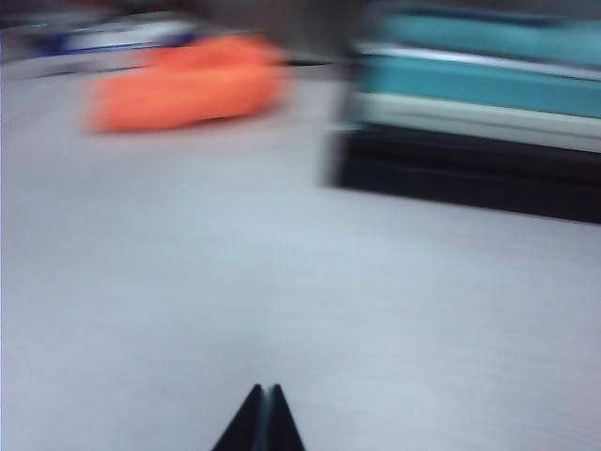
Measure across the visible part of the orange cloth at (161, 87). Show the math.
Actual size ~ 21.7 cm
Opposite edges: (92, 100), (282, 65)
Apparent size = sqrt((282 - 92)**2 + (100 - 65)**2) = 193 px
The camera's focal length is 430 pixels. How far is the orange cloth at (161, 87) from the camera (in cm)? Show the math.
Distance = focal length * actual size / apparent size = 430 * 21.7 / 193 = 48.3 cm
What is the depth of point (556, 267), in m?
0.32
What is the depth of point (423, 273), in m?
0.31
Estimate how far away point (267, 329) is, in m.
0.26
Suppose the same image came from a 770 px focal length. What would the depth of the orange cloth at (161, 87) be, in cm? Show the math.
Distance = focal length * actual size / apparent size = 770 * 21.7 / 193 = 86.6 cm
